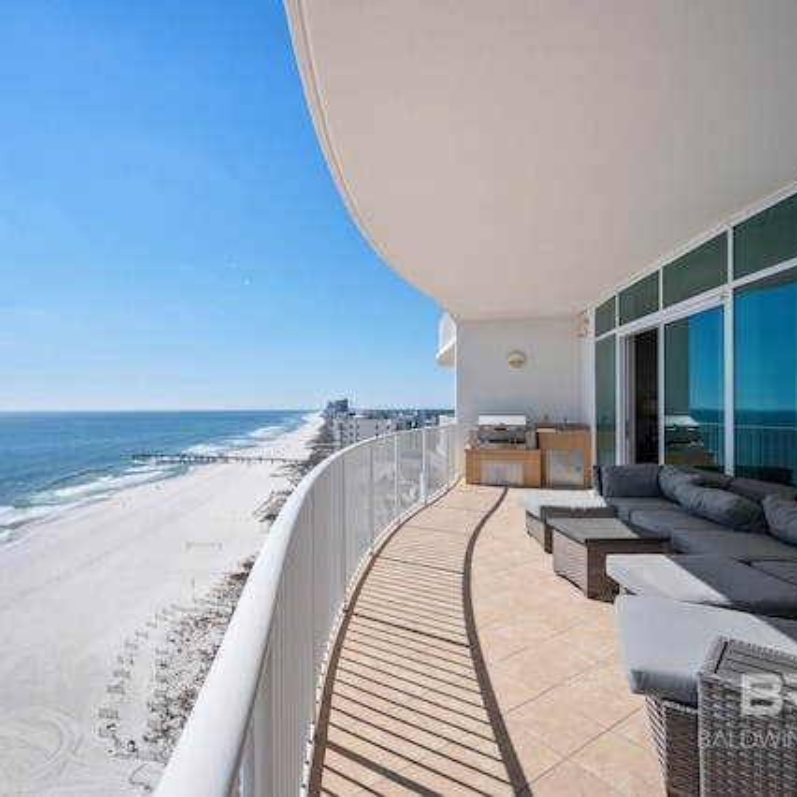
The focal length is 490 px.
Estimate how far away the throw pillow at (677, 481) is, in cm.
393.4
